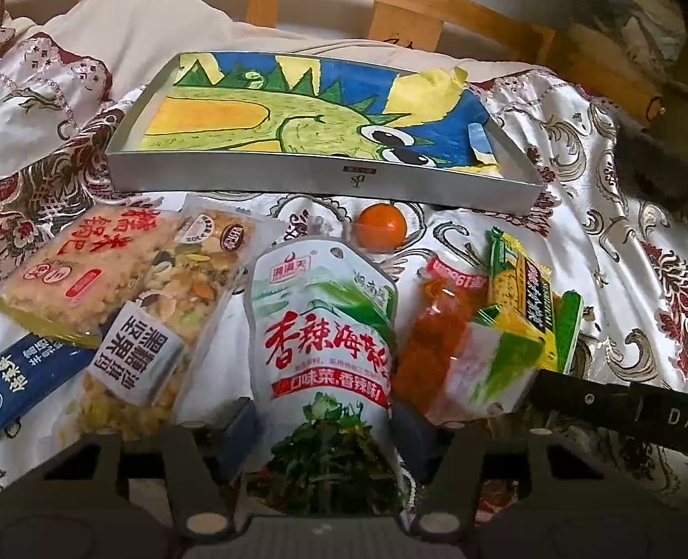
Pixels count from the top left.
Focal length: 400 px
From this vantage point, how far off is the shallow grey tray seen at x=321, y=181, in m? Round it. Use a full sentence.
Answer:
In camera coordinates, the shallow grey tray seen at x=321, y=181 has a depth of 0.28 m.
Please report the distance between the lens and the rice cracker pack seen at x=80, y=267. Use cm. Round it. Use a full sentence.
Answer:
The rice cracker pack seen at x=80, y=267 sits 16 cm from the camera.
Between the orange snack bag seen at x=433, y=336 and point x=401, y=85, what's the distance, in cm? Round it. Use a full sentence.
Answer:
A string stretched from the orange snack bag seen at x=433, y=336 to point x=401, y=85 would measure 40 cm.
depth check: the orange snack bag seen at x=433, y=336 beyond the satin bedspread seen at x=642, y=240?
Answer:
No.
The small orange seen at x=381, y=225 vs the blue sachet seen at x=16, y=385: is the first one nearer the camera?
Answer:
No.
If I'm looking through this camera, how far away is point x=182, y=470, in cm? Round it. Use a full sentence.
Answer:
Along the camera's viewing axis, point x=182, y=470 is 7 cm out.
